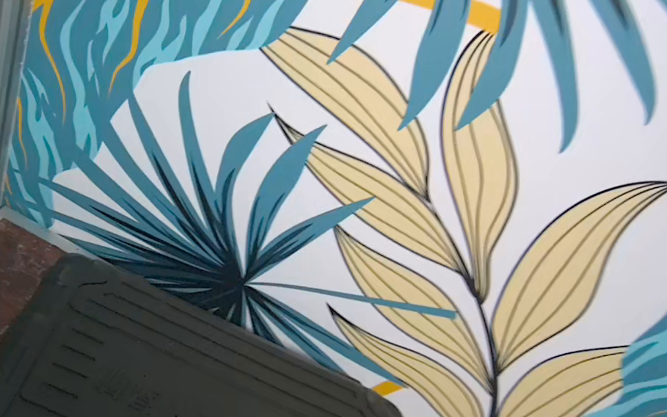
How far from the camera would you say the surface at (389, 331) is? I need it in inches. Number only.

22.6

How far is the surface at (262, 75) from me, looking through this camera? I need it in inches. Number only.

17.8

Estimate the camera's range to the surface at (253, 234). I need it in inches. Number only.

20.6

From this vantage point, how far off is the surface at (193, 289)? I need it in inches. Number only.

21.9

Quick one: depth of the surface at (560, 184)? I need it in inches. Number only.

19.7

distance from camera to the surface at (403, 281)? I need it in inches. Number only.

21.5

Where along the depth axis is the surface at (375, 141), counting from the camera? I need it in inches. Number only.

18.9

